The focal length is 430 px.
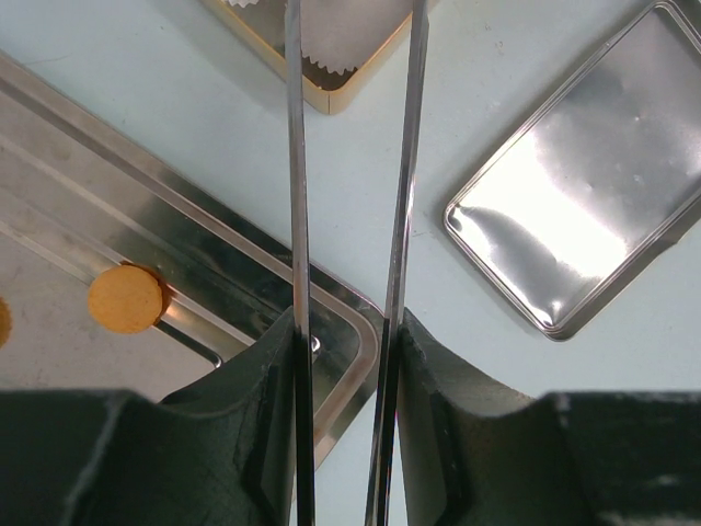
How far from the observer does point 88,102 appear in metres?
0.243

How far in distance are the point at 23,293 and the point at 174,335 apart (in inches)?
3.65

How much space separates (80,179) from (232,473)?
0.810ft

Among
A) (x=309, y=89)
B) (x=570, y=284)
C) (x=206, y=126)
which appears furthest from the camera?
(x=570, y=284)

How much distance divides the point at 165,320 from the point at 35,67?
16.0 centimetres

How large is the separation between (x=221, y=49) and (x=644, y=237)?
28.6 centimetres

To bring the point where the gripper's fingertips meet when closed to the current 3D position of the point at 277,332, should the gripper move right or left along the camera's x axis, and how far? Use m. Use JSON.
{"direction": "left", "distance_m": 0.019}

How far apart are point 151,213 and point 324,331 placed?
12.6cm

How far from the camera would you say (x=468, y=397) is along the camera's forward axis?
7.4 cm

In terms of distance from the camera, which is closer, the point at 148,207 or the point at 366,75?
the point at 366,75

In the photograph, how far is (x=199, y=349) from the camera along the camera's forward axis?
0.269 metres

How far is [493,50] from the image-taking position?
251mm

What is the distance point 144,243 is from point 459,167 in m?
0.196

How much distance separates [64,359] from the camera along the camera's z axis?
0.869ft

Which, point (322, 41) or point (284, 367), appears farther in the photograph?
point (322, 41)

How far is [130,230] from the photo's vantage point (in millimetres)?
254

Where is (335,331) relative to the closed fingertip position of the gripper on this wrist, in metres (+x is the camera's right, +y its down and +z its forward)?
(-0.010, 0.024, 0.122)

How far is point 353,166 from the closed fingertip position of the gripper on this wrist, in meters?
0.133

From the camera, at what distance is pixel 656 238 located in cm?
27.5

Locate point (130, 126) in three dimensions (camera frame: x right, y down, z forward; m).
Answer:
(-0.130, -0.081, 0.246)

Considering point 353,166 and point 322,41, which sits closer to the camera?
point 322,41

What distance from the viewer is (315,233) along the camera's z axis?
263mm

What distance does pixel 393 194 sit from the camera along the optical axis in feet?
0.858

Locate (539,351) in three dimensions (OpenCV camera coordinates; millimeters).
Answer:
(123, 56, 283)

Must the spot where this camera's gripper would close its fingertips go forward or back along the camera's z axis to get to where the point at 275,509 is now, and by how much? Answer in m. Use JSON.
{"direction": "back", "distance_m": 0.056}

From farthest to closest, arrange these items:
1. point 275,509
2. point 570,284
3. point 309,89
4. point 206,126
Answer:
1. point 570,284
2. point 206,126
3. point 309,89
4. point 275,509

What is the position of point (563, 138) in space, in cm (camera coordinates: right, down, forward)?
(12.9, -7.9, 26.2)
